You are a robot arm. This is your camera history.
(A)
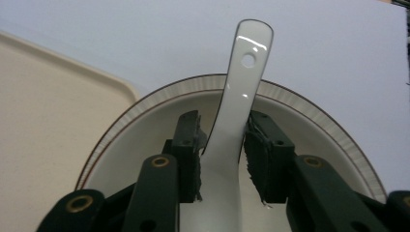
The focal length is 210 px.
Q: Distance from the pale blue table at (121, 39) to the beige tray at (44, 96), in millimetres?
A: 90 mm
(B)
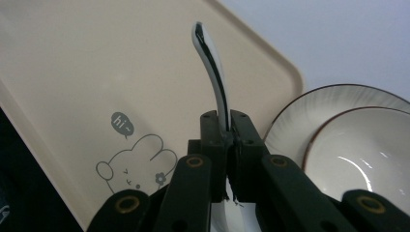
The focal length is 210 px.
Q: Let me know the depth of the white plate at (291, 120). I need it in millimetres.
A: 203 mm
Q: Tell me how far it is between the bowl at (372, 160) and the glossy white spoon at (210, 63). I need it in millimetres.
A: 181 mm
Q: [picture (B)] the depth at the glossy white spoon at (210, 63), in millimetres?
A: 85 mm
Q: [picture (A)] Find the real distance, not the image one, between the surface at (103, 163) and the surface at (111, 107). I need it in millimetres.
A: 61 mm
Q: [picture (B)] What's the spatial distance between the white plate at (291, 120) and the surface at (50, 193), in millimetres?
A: 251 mm
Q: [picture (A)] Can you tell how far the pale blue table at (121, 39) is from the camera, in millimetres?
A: 216 mm
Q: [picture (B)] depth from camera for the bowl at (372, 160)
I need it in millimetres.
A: 180 mm
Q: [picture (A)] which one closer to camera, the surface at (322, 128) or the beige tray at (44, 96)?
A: the surface at (322, 128)
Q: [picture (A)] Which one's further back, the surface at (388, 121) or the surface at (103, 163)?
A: the surface at (388, 121)
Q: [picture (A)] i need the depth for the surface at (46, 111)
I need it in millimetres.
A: 172 mm
